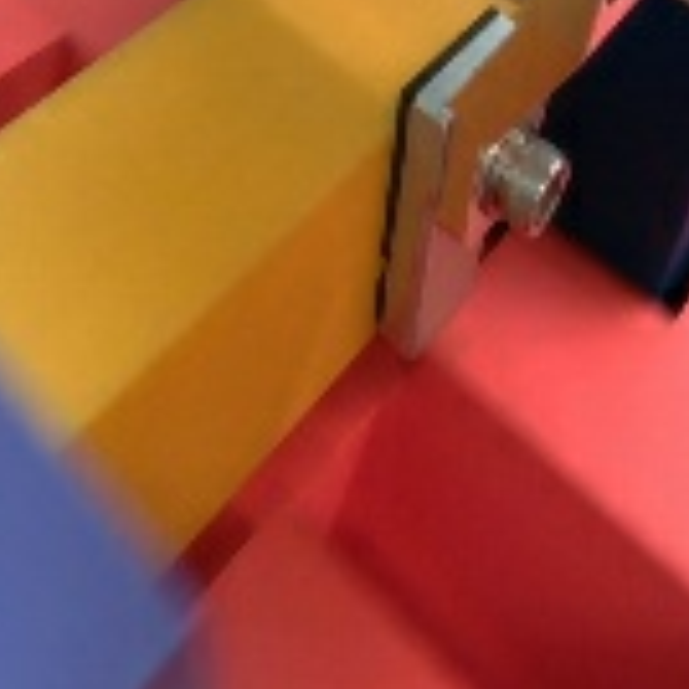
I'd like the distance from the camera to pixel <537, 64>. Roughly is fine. around 12 cm
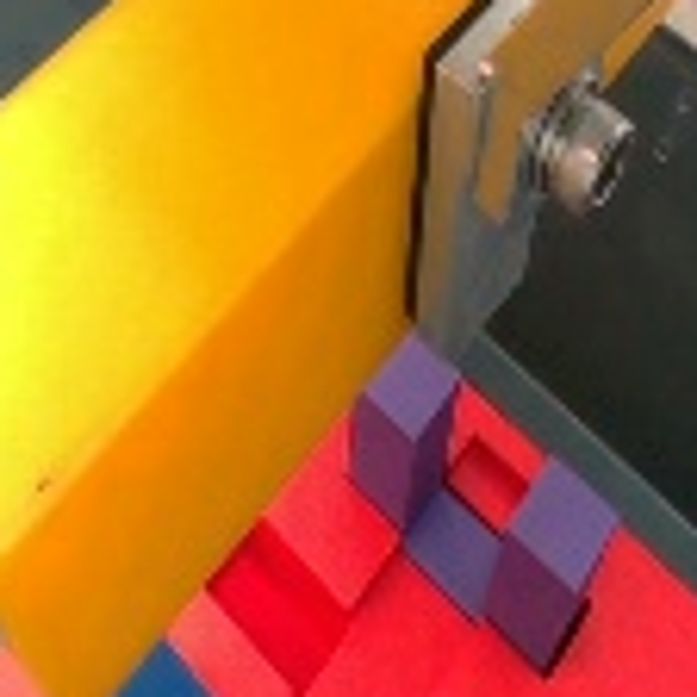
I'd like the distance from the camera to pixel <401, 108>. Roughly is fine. around 12 cm
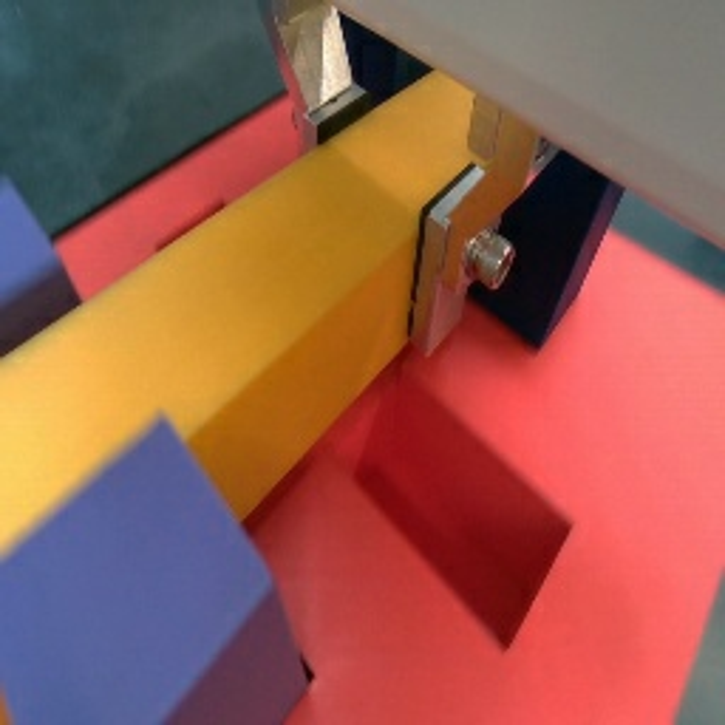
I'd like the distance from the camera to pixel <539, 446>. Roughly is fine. around 13 cm
